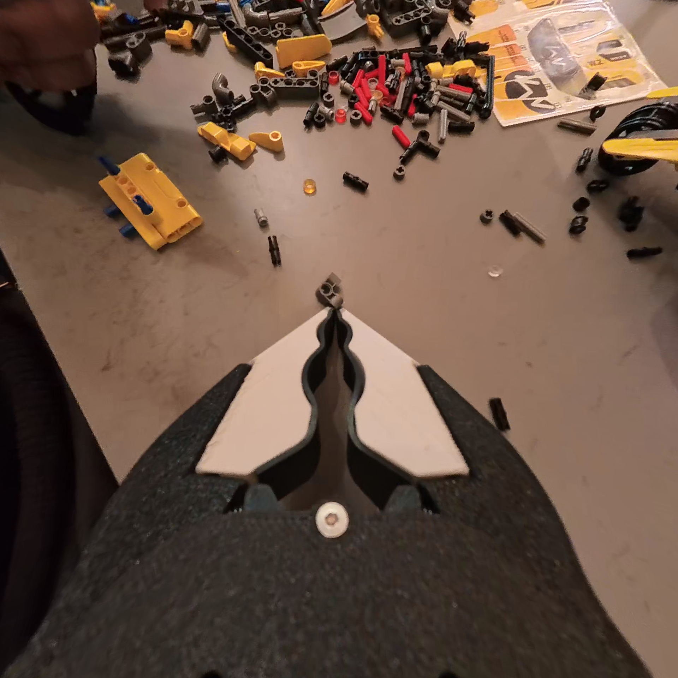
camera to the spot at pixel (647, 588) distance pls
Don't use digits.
One hundred twenty-nine millimetres.
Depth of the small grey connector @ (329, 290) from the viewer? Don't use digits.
One hundred fifty-six millimetres.
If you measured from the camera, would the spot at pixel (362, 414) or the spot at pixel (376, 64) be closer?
The spot at pixel (362, 414).
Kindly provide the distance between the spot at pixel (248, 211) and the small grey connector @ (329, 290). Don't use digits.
Seventy-one millimetres.
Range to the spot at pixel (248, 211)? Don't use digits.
One hundred seventy millimetres.
